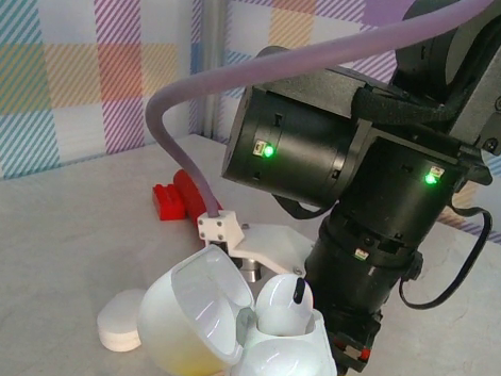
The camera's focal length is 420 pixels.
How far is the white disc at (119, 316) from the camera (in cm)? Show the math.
Actual span ≈ 5.3 cm
Opposite edges: (117, 352), (122, 291)
Apparent span = √((122 - 117)² + (352 - 291)²) = 61 px
Distance from the camera = focal length · actual span / apparent span = 420 · 5.3 / 61 = 36.5 cm
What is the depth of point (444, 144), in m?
0.206
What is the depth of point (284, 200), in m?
0.249
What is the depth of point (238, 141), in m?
0.191
